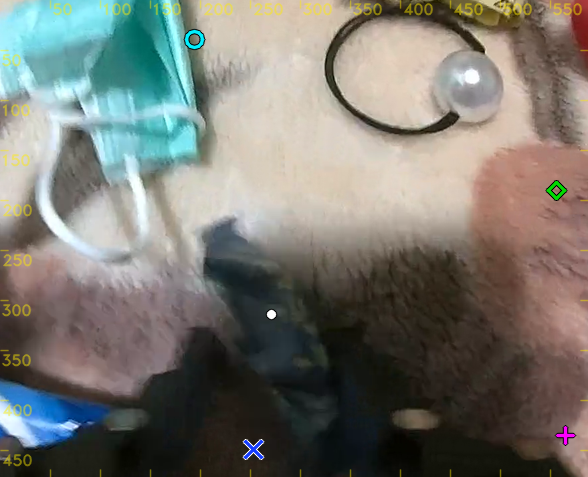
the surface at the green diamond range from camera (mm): 112
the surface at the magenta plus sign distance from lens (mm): 96
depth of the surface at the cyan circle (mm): 138
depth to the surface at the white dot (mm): 105
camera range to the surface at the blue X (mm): 115
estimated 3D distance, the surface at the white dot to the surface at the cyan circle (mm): 105
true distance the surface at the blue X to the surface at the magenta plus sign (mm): 99
